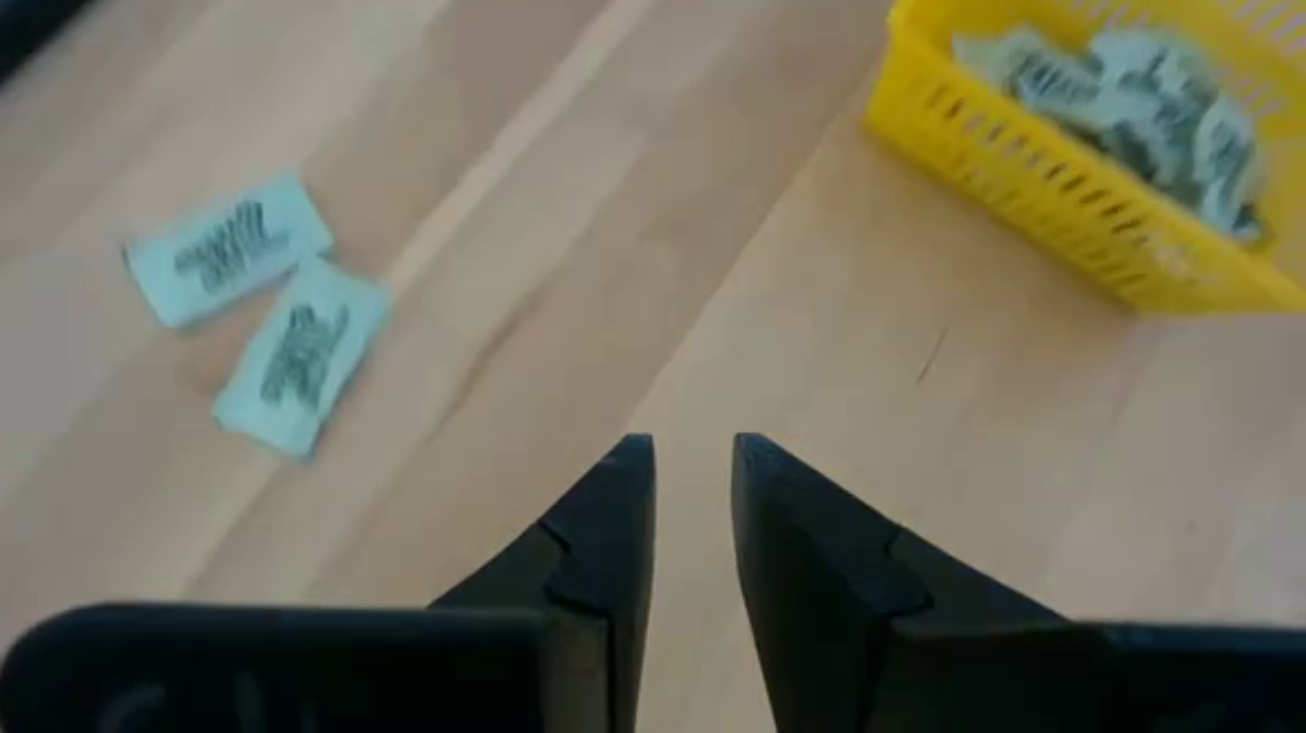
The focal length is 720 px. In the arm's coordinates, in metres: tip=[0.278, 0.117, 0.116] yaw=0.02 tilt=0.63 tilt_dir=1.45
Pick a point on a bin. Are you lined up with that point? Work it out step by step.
Bin: at (1097, 124)
Going straight down, the gripper lands at: (600, 508)
Offset right in the image ~ 0.168 m
Offset up in the image ~ 0.126 m
Image right, in the arm's axes = (cos(yaw), sin(yaw)) = (cos(0.02), sin(0.02)) = (1.000, 0.020)
Image up, in the arm's axes = (-sin(yaw), cos(yaw)) = (-0.020, 1.000)
Move = offset right * image right + offset up * image up = 0.168 * (1.000, 0.020) + 0.126 * (-0.020, 1.000) = (0.165, 0.129) m
New position = tip + move = (0.278, 0.117) + (0.165, 0.129) = (0.443, 0.246) m
Length of the move = sqrt(0.165**2 + 0.129**2) = 0.209 m
Lined up (within 0.02 m)? 0.209 >= 0.02, so no
